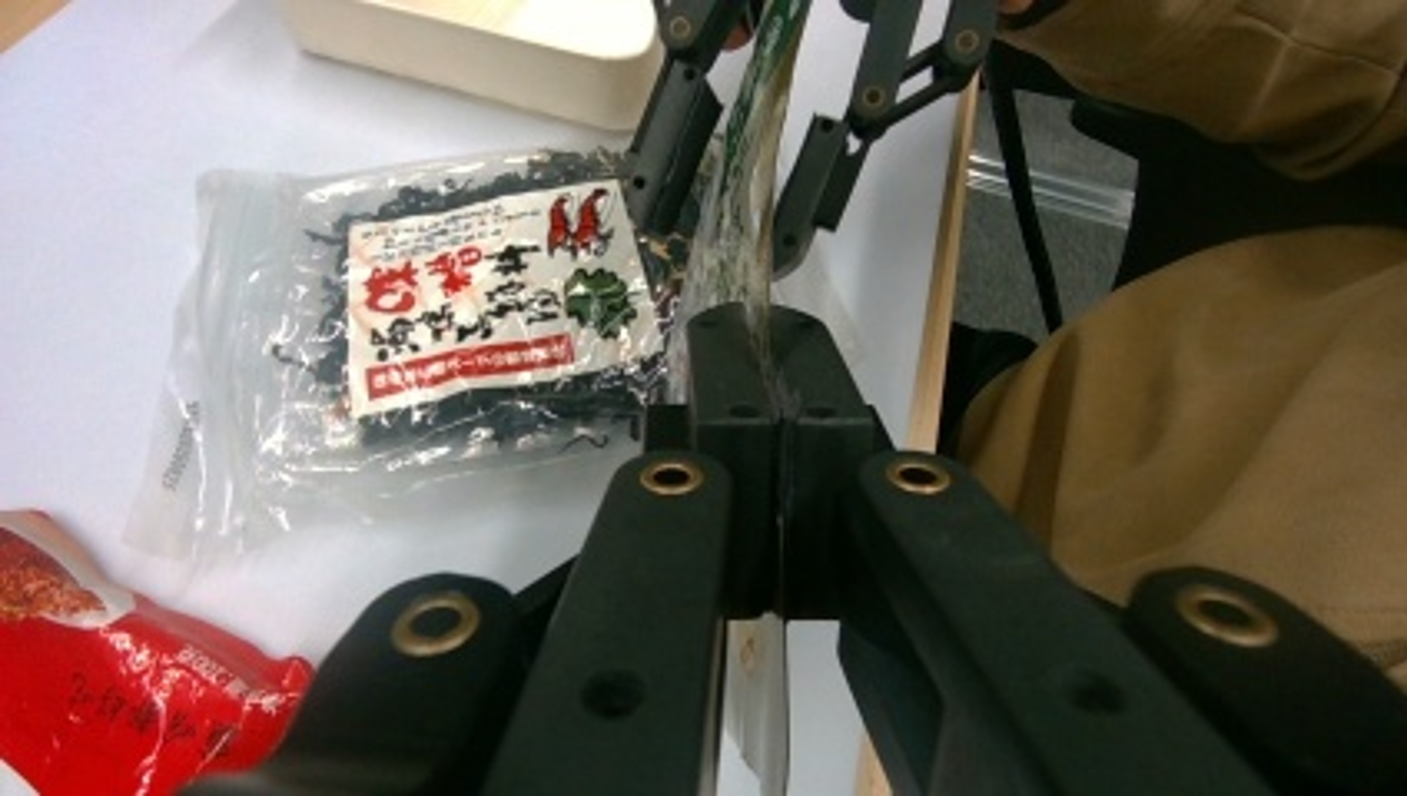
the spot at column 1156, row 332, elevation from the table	0.022 m
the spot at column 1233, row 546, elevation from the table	0.076 m
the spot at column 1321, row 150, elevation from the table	0.051 m
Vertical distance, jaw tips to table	0.170 m
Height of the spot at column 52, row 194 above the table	0.000 m
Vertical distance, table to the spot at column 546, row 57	0.045 m
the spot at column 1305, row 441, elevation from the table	0.091 m
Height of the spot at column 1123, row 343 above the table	0.019 m
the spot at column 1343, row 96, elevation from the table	0.084 m
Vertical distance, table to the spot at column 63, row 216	0.000 m
